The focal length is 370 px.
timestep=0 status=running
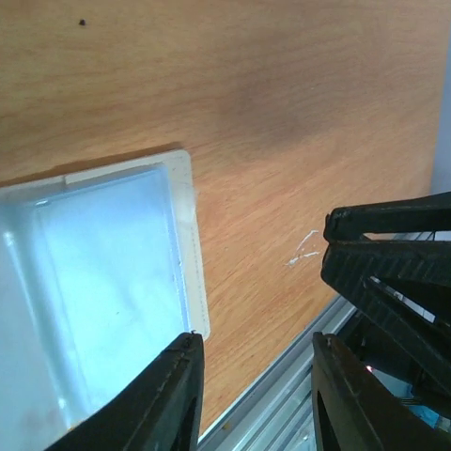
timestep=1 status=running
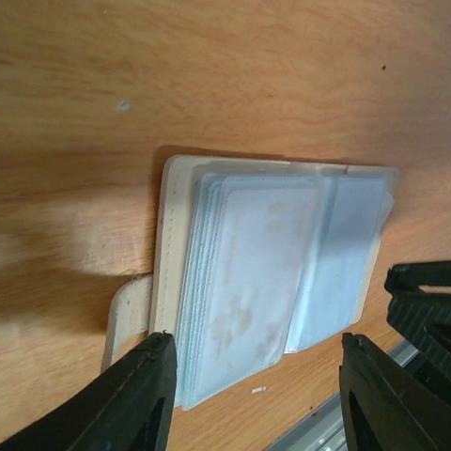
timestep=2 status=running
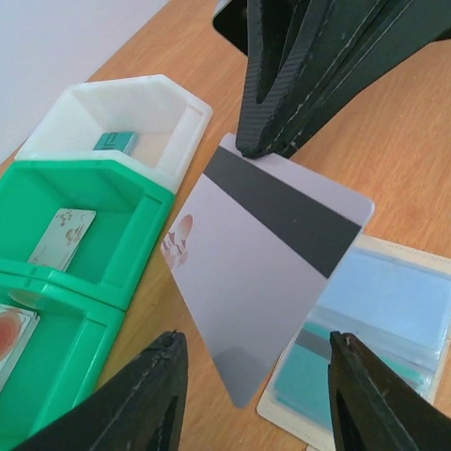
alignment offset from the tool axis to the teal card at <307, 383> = 3 cm right / 14 cm down
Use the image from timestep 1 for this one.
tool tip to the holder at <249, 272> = 5 cm
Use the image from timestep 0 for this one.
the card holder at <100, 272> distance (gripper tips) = 8 cm
